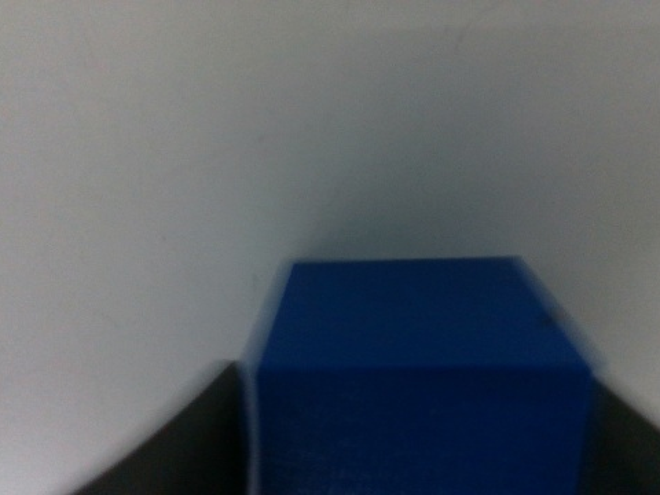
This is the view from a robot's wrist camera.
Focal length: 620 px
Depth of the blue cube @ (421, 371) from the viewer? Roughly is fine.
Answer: about 0.09 m
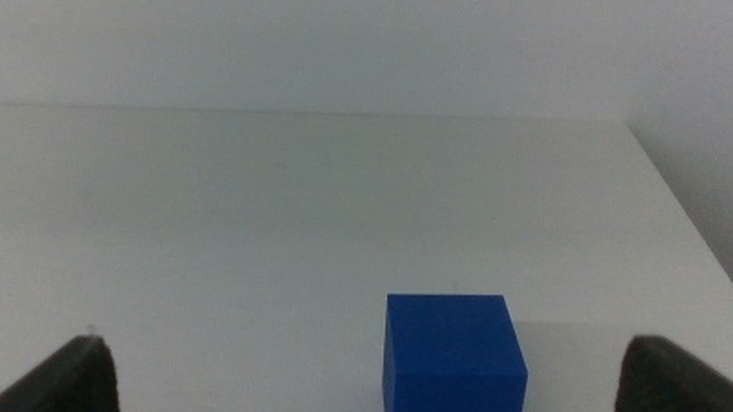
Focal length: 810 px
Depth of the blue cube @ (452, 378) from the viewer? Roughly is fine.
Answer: about 0.31 m
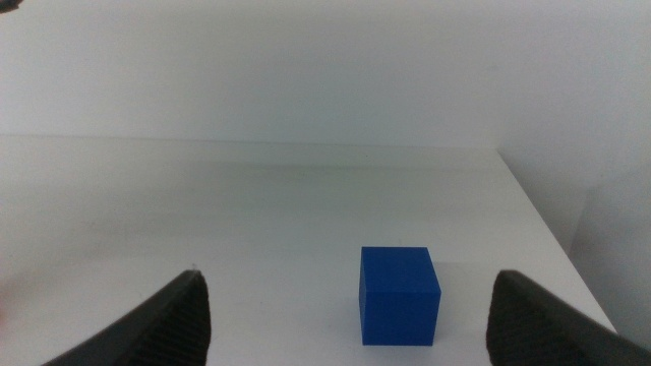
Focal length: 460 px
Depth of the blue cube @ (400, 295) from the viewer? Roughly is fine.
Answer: about 0.30 m
